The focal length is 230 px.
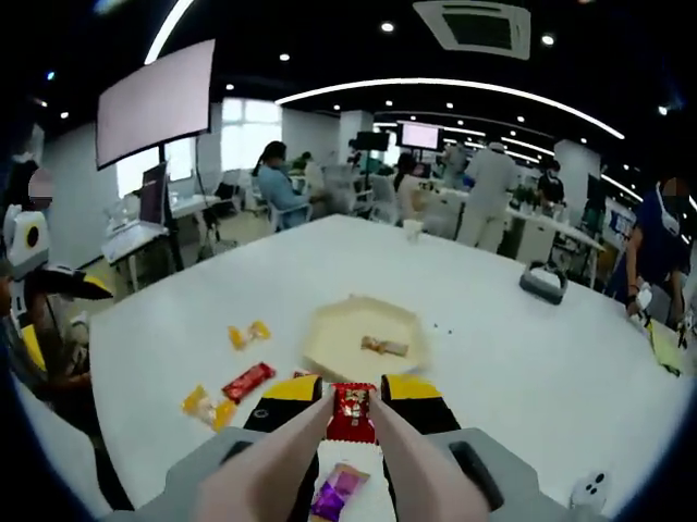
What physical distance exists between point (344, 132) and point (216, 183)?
12.113 feet

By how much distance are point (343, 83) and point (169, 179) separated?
3844 millimetres

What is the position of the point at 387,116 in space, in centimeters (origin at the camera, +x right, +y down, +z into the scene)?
(97.4, -432.3, 543.8)

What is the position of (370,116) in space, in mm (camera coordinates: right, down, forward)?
(511, -4311, 5463)

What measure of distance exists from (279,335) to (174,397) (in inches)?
8.94

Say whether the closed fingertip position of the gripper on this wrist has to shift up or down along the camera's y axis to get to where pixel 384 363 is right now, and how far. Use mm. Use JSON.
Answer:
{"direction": "down", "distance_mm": 96}

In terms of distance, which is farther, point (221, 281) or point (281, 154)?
point (281, 154)

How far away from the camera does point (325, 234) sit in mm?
909

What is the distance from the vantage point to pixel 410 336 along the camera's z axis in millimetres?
396

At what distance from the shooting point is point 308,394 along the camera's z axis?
8.4 centimetres

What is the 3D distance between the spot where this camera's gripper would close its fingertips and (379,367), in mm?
236

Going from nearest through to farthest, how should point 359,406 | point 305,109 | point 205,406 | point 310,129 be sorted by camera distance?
point 359,406
point 205,406
point 305,109
point 310,129

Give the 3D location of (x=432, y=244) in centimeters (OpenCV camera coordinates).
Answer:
(31.9, -10.1, 87.7)

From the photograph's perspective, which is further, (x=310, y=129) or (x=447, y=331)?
(x=310, y=129)

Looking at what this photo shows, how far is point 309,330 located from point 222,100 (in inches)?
215.04

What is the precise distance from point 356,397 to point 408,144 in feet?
9.75

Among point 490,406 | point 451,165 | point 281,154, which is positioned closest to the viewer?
point 490,406

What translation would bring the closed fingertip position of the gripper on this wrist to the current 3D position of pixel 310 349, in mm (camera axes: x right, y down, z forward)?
(-78, 73, 223)

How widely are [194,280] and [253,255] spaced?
21.6 centimetres

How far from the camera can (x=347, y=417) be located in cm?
10.1

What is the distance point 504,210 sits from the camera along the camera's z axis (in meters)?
1.84

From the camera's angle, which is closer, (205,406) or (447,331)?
(205,406)

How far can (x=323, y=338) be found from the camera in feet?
1.28

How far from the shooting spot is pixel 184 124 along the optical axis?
1.547ft

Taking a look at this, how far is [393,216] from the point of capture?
2.25 meters

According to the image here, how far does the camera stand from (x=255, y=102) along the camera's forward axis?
3964 millimetres

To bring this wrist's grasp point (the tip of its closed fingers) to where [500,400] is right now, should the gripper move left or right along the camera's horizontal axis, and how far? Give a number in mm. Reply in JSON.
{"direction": "right", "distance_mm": 221}
